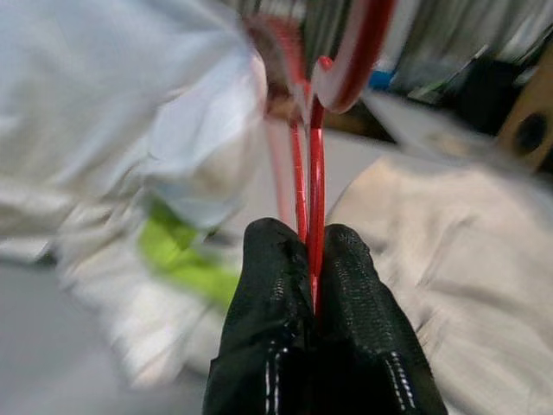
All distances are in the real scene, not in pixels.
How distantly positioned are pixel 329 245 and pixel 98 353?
0.228m

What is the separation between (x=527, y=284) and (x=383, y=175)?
264mm

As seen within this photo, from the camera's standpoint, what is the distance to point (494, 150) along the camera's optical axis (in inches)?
36.28

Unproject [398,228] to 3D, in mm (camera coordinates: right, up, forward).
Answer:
(146, -31, 416)

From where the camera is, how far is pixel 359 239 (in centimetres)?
8.5

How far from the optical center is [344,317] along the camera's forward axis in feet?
0.200

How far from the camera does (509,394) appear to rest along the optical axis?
10.70 inches

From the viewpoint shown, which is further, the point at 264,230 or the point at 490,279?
the point at 490,279

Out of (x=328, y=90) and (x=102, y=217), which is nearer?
(x=328, y=90)

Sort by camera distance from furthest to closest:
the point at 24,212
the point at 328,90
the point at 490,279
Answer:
1. the point at 490,279
2. the point at 24,212
3. the point at 328,90

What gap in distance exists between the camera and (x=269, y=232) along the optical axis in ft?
0.266

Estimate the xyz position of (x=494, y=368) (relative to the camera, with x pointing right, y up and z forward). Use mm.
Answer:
(180, -138, 285)

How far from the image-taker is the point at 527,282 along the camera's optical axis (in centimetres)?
36.2

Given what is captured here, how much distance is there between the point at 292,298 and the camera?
0.061 m

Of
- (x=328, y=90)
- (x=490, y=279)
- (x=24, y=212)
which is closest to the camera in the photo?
(x=328, y=90)

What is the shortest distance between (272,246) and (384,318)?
0.027 meters

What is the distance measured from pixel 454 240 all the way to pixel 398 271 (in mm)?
126

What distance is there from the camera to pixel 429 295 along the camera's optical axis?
0.325 m

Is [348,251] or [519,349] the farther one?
[519,349]

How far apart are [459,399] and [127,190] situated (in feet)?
1.025

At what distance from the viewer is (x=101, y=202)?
0.285 metres

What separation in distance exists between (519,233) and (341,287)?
0.479m

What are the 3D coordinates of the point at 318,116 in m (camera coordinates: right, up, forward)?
(0.010, 0.022, 0.089)
